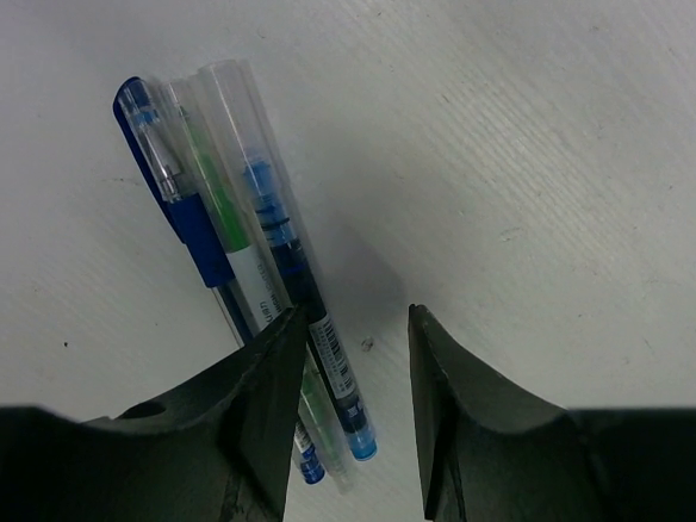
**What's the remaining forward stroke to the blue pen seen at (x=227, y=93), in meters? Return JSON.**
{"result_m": 0.045}

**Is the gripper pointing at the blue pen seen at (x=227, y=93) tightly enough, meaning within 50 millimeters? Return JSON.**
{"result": false}

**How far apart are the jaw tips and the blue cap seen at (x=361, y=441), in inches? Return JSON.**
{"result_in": 2.0}

